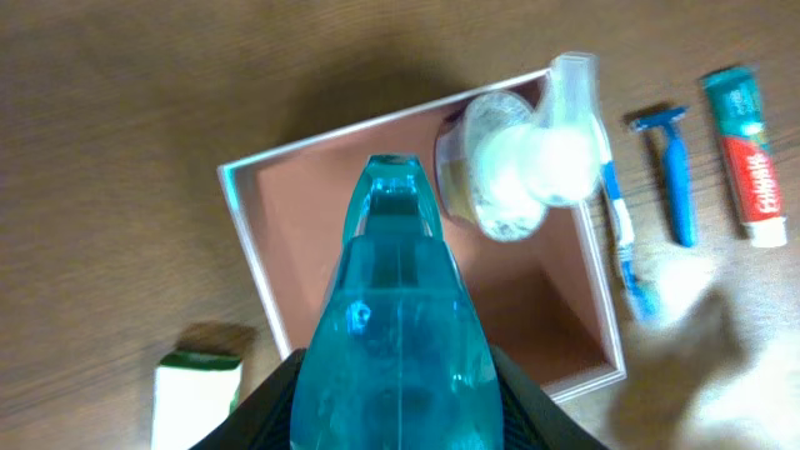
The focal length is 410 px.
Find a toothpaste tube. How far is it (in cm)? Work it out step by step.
Location: (729, 85)
Edge pixels: (726, 70), (775, 246)
Span in the image = √((775 - 726)² + (246 - 70)²) = 183 px
Physical span ≈ 15.0 cm
Depth = focal length · physical span / span in the image = 410 · 15.0 / 183 = 33.6 cm
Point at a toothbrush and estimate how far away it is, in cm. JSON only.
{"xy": [643, 298], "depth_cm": 33.7}
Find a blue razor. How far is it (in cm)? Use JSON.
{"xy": [665, 119], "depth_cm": 32.2}
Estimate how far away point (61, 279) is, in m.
0.309
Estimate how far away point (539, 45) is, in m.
0.318
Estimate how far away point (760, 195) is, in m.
0.322
